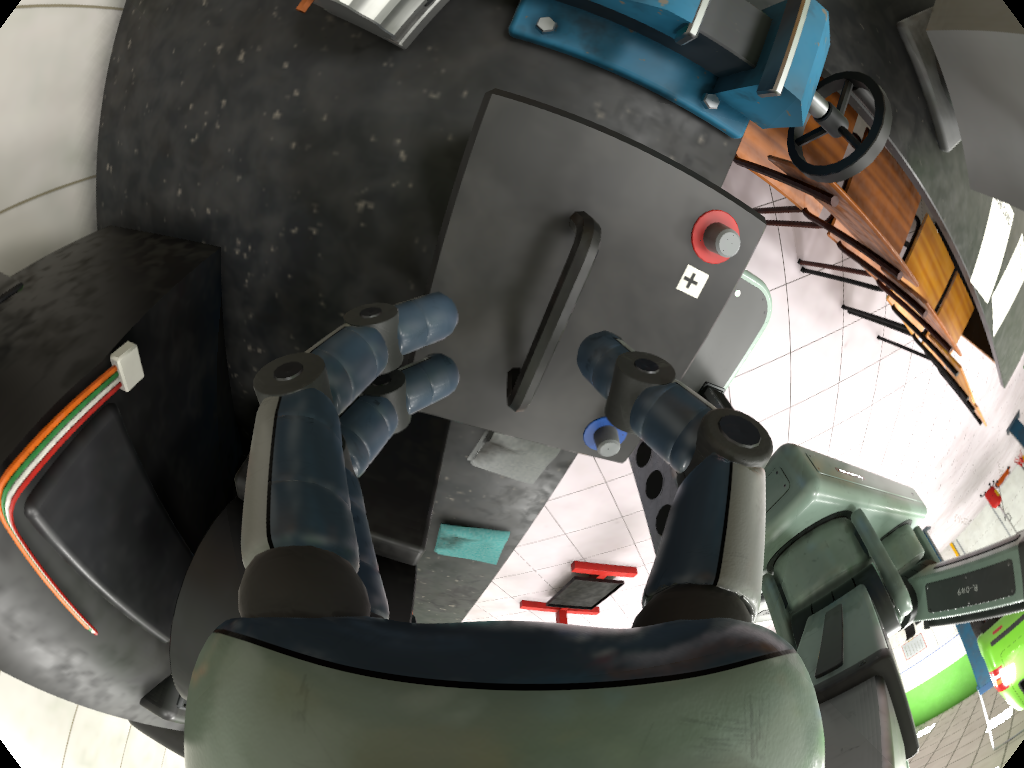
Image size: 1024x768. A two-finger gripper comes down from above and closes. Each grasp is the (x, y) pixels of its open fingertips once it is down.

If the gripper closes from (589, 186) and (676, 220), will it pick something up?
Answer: No

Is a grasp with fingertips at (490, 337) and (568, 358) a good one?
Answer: Yes

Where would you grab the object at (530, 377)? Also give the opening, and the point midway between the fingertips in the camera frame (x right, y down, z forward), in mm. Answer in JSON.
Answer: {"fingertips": [[518, 296], [576, 316]], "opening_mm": 33, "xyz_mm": [19, -41, 196]}

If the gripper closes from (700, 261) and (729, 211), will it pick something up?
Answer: Yes

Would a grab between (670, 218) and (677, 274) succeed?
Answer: No

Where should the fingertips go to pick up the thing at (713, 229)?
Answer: [[702, 267], [728, 206]]

